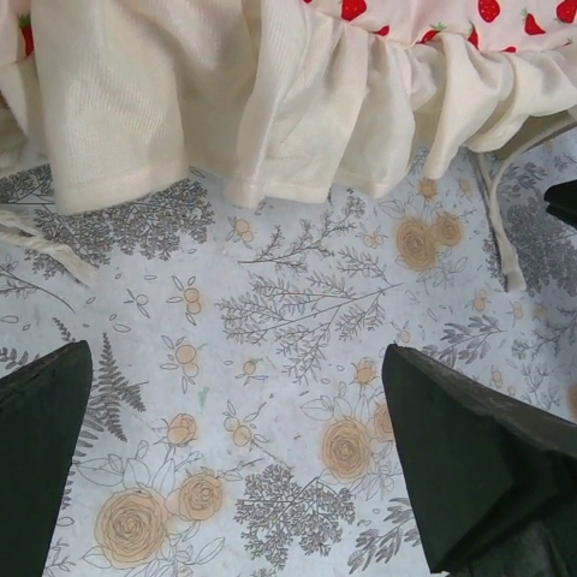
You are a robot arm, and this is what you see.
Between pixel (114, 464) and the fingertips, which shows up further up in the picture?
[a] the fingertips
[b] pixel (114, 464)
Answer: [a]
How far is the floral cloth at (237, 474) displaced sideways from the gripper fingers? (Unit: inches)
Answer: Left: 0.1 inches.
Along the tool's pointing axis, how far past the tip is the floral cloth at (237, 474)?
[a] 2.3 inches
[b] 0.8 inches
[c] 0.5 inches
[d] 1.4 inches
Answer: [d]
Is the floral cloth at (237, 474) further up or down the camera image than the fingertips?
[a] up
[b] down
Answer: [b]
